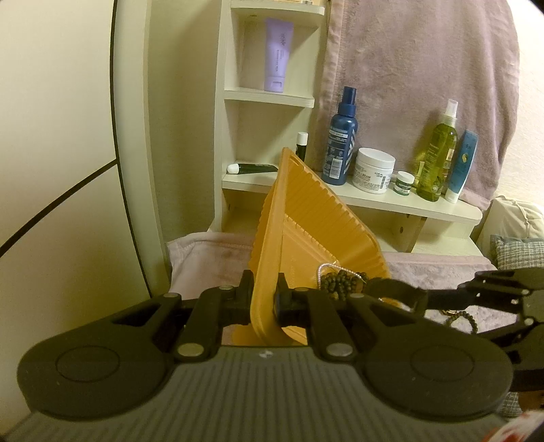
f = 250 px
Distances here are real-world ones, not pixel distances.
distance from pixel <316, 208> to pixel <455, 142> is roughly 0.28 meters
In this image, the depth of pixel <455, 142> is roughly 0.32 meters.
The estimated depth of pixel <340, 339> from the camera is 0.06 meters.
Depth-wise, pixel <167, 220> exceeds pixel <219, 311> by 0.46 meters.
From the look of it, pixel <153, 153> is 0.46 meters from the camera.
The distance from pixel <167, 220> to pixel <372, 157> is 0.44 meters.
Seen from the camera, pixel <372, 157> lies at a depth of 0.35 meters.
The distance between the camera and pixel <316, 208> comes out to 0.34 meters.
